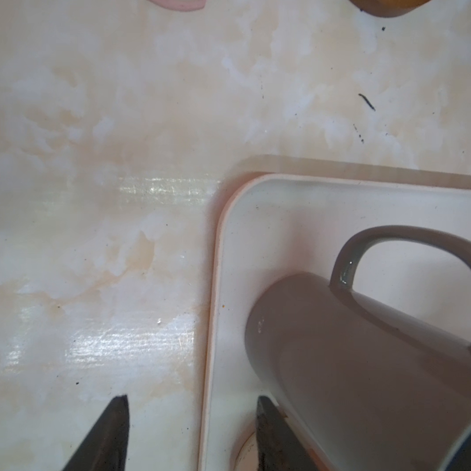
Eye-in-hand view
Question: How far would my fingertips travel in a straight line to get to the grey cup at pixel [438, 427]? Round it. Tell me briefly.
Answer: That's about 8 cm.

